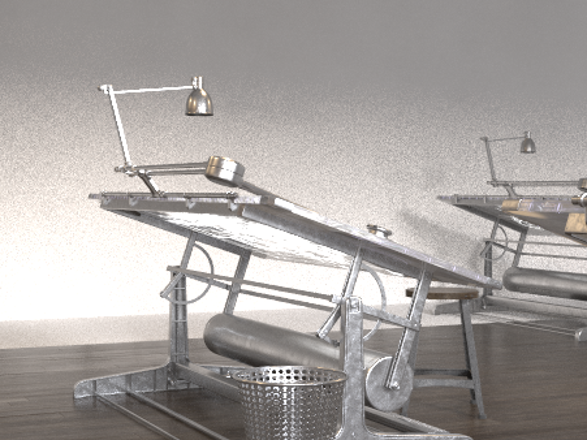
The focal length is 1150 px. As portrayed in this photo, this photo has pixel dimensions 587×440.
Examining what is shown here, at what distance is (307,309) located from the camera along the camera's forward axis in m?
9.23

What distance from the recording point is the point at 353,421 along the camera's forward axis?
381 centimetres

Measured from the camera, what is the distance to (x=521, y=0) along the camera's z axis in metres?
10.2

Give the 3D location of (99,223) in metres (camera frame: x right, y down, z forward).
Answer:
(-1.43, 0.03, 8.60)

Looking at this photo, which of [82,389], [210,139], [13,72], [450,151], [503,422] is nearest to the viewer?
[503,422]

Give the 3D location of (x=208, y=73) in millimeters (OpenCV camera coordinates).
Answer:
(-646, -1120, 8938)

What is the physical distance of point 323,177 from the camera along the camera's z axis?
938 centimetres

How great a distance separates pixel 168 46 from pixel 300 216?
17.9 feet

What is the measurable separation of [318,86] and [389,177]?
3.24 ft

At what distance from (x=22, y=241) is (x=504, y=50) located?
4.48 meters

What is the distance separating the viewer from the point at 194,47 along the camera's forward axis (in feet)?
29.2

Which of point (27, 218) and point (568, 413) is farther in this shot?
point (27, 218)

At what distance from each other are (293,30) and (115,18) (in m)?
1.45

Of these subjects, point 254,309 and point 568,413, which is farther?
point 254,309

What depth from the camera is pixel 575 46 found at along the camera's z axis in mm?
10434

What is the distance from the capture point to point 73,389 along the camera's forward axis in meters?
5.18

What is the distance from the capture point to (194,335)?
7.51 meters

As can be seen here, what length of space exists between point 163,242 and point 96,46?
1531 millimetres

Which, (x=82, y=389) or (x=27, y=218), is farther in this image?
(x=27, y=218)

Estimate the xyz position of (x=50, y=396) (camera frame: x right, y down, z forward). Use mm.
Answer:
(-1095, 796, 5214)

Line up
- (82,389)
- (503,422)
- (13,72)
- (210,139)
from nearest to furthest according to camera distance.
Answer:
(503,422) → (82,389) → (13,72) → (210,139)

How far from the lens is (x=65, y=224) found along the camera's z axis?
8.50m

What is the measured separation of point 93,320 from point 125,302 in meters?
0.42
